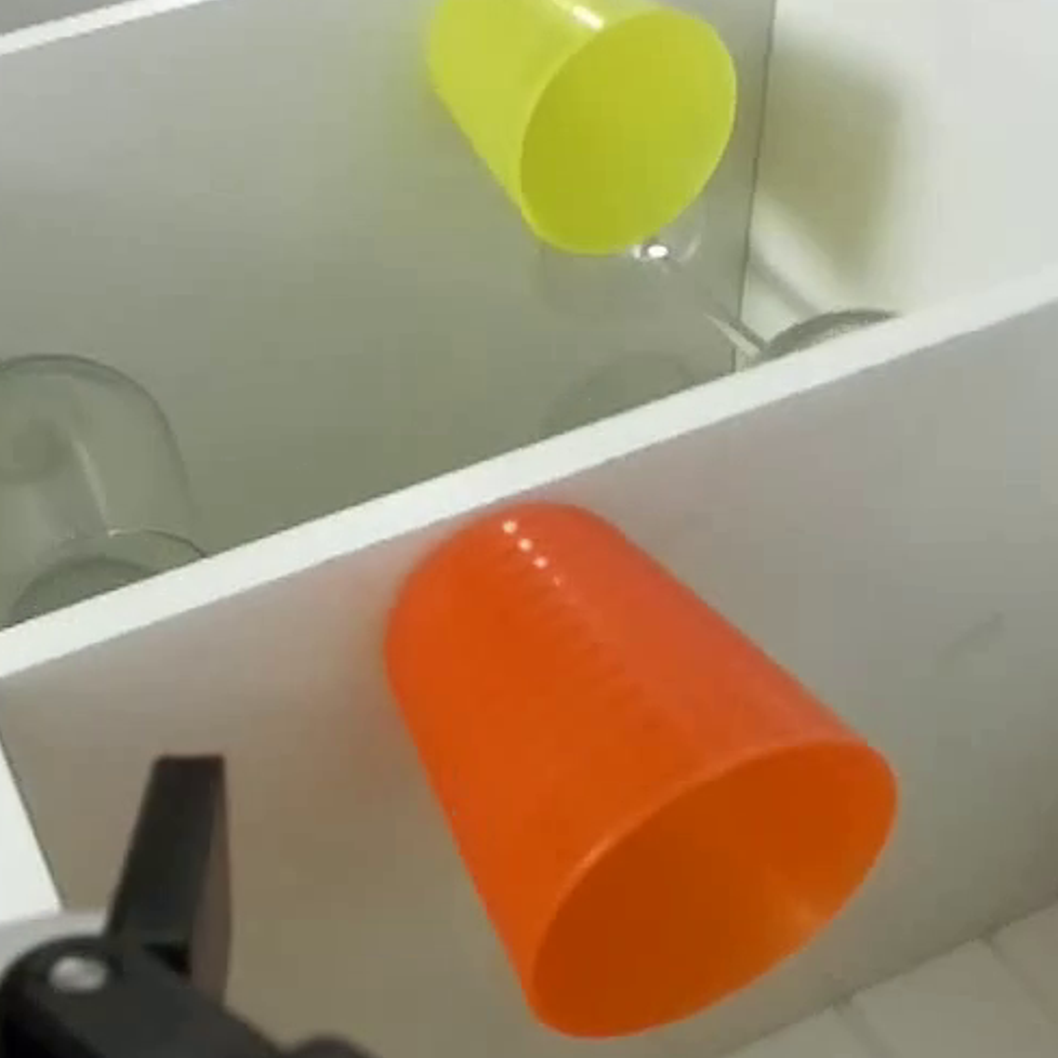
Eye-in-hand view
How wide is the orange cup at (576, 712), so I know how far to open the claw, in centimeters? 6.8
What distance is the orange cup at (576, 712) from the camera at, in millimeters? 281
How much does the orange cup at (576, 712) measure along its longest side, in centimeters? 10.5
